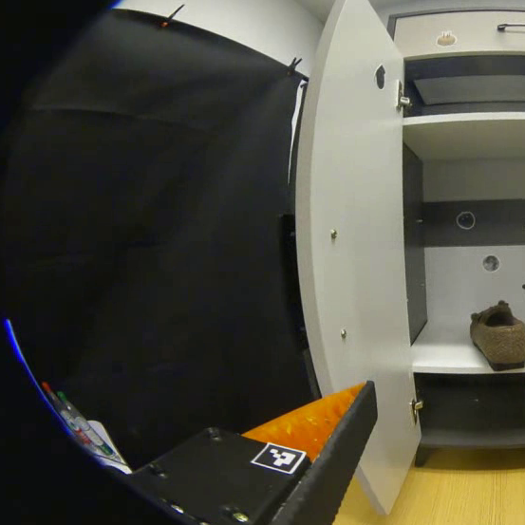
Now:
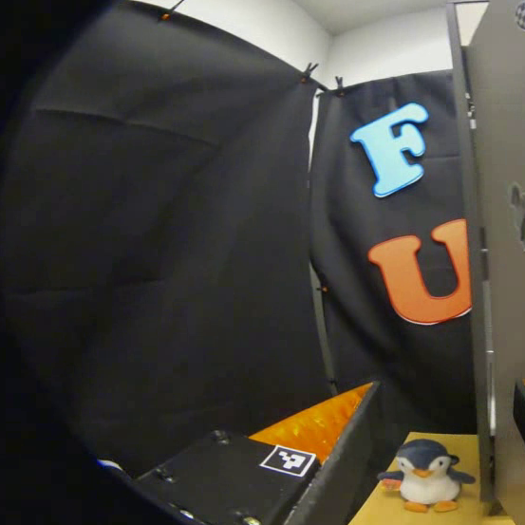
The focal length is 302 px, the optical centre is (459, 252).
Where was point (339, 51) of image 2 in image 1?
hidden
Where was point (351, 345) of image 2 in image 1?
hidden
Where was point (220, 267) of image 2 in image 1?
[212, 234]
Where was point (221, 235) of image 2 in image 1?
[214, 208]
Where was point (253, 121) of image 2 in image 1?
[243, 111]
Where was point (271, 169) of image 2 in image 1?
[258, 151]
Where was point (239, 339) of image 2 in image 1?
[225, 295]
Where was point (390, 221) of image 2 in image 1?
hidden
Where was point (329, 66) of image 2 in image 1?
[320, 52]
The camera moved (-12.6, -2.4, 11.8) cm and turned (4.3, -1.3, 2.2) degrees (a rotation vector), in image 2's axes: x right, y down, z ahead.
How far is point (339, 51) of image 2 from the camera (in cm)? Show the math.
In image 1: hidden, so can't triangulate
Depth by eye ≈ 151.8 cm
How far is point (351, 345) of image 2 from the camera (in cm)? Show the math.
In image 1: hidden, so can't triangulate
Depth by eye ≈ 95.4 cm
